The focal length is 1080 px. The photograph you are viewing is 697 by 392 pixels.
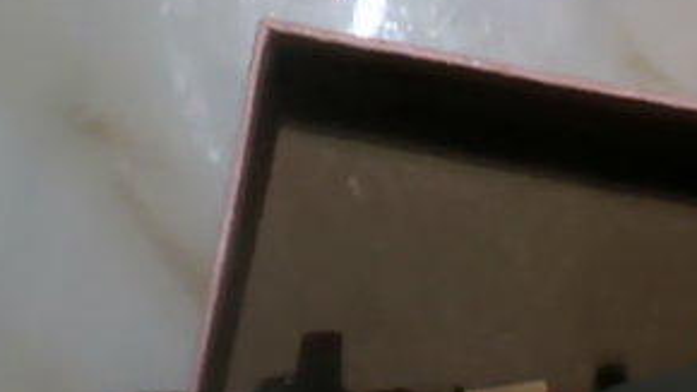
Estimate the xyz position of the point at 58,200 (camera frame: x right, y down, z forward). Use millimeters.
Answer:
(-78, 1, 295)

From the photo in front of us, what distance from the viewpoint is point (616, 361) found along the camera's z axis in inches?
11.54

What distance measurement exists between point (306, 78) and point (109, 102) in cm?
6.4

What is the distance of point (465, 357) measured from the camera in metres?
0.292

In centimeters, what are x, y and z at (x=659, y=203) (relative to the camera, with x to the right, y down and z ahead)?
(8.4, 0.2, 29.4)

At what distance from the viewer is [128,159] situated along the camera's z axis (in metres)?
0.296

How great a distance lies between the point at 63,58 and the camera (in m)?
0.297

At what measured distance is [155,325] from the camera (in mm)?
293

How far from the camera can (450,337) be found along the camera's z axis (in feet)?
0.959

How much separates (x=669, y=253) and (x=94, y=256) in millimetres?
154

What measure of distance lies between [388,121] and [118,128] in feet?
0.241

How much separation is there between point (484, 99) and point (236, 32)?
0.264 feet

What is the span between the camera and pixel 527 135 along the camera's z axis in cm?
28.7

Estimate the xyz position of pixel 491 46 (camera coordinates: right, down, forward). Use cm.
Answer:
(4.0, -4.1, 30.0)

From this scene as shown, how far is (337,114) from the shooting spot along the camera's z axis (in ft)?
0.957

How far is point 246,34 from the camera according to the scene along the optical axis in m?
0.298

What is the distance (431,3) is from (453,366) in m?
0.099

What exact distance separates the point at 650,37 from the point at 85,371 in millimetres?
179
